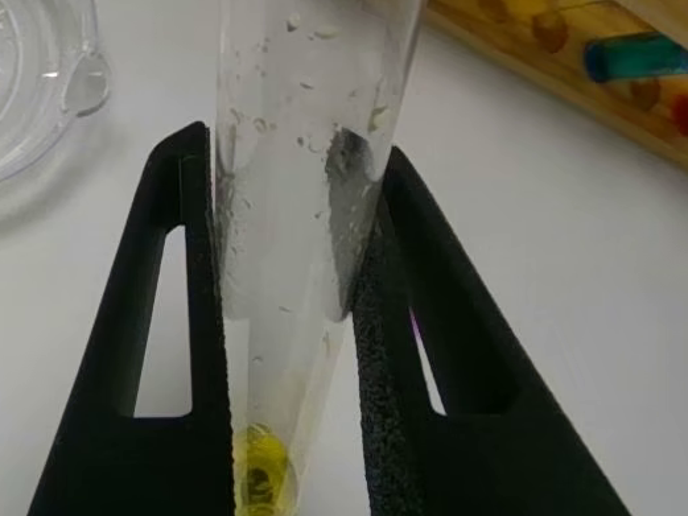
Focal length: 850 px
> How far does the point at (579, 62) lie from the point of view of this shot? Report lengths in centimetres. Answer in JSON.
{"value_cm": 36.8}
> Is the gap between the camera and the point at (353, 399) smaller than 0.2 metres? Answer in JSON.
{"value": false}
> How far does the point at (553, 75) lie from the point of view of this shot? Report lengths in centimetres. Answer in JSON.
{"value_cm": 36.2}
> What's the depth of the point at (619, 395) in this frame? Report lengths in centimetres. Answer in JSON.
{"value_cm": 41.3}
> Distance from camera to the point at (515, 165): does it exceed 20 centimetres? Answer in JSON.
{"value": true}
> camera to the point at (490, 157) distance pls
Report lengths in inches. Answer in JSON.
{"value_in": 14.3}
